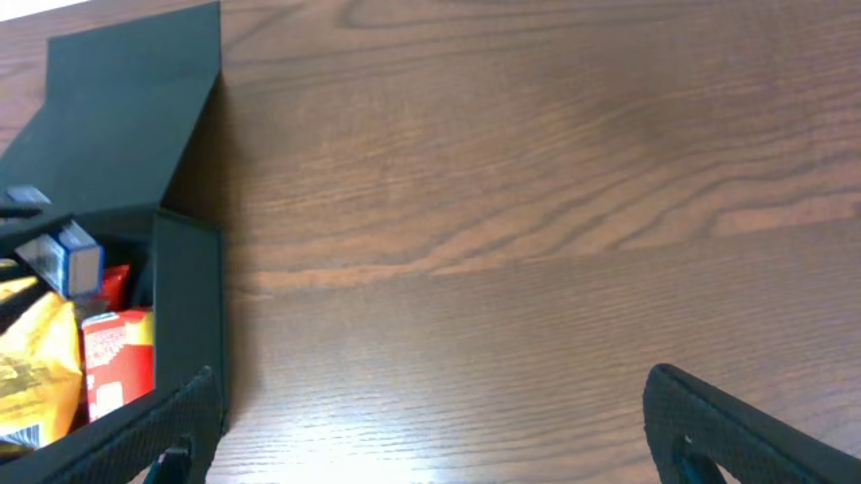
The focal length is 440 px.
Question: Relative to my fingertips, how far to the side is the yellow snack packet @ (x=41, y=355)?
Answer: 0.297m to the left

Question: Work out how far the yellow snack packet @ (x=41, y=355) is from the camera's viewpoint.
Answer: approximately 0.332m

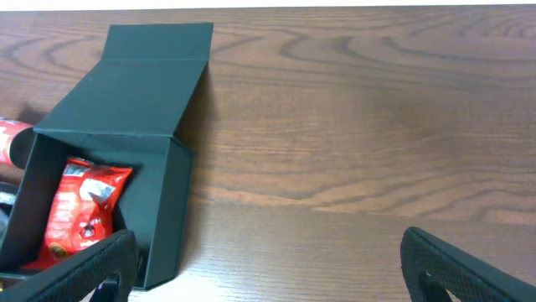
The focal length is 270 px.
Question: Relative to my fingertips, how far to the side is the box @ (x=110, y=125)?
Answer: 0.209m to the left

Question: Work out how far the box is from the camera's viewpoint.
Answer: approximately 0.363m

